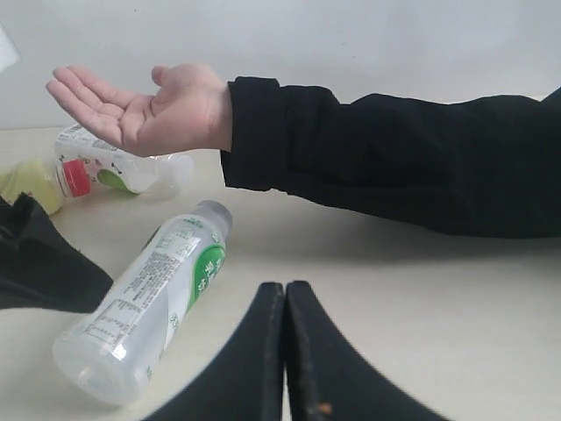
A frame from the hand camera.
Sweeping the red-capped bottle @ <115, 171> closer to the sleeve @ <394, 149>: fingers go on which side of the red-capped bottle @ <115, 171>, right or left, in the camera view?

Left.

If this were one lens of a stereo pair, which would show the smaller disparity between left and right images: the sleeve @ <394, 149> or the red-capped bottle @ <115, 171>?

The red-capped bottle.

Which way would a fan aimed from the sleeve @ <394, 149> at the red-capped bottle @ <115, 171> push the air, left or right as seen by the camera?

Left.

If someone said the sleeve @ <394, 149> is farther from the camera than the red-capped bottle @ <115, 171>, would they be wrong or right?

Wrong.

